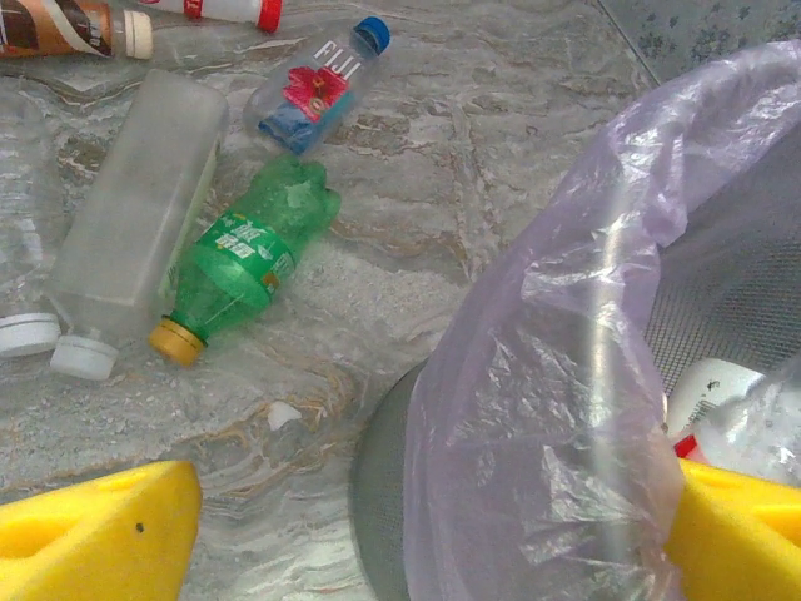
fingers to the frosted white plastic bottle at x=127, y=238 forward along the approach axis: 202 mm
the blue-capped bottle at x=313, y=90 camera depth: 367 mm
the white labelled bottle at x=31, y=199 L/R of the jaws: Left
L/R offset from the jaws to the blue-capped bottle at x=313, y=90: Left by 75 mm
lateral correction for the frosted white plastic bottle at x=127, y=238: Left
remaining gripper advance to the green bottle at x=245, y=256: 211 mm
the white labelled bottle at x=31, y=199 forward distance from tips along the gripper's pointing direction: 238 mm
